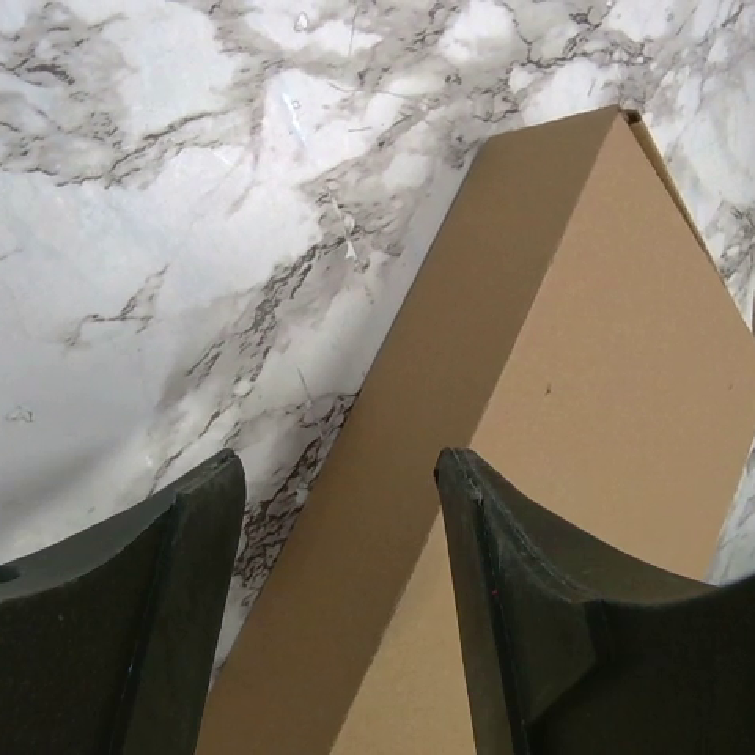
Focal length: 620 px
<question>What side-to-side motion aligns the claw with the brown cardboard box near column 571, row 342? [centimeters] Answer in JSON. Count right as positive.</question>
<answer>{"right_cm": 7.0}</answer>
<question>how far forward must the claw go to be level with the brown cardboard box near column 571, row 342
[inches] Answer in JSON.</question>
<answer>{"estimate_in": 2.1}</answer>
